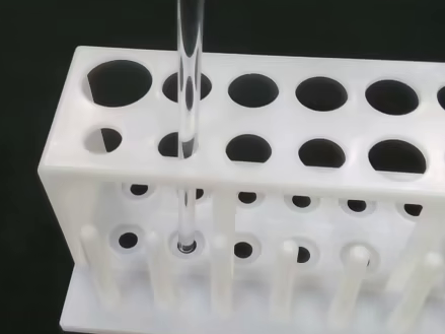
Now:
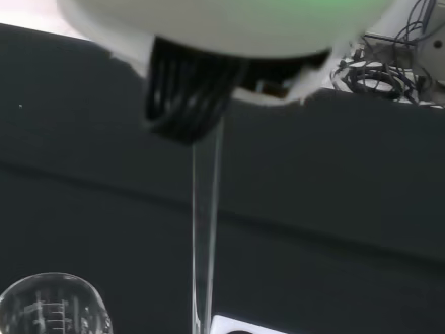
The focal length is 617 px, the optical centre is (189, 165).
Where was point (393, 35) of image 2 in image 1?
out of view
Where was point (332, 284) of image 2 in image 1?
out of view
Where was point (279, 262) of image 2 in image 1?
out of view
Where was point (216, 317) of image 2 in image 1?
[80, 49]
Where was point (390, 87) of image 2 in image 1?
out of view
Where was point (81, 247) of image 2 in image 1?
out of view
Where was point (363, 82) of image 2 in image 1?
out of view
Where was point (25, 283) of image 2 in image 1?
out of view
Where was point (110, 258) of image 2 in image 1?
out of view
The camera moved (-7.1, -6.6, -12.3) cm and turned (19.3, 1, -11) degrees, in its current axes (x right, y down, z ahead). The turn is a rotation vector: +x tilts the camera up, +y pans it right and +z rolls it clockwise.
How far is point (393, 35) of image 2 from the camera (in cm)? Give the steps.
Match in image 1: out of view, so can't triangulate
Depth ≈ 254.2 cm
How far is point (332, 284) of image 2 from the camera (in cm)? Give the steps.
Match in image 1: out of view, so can't triangulate
Depth ≈ 56.9 cm
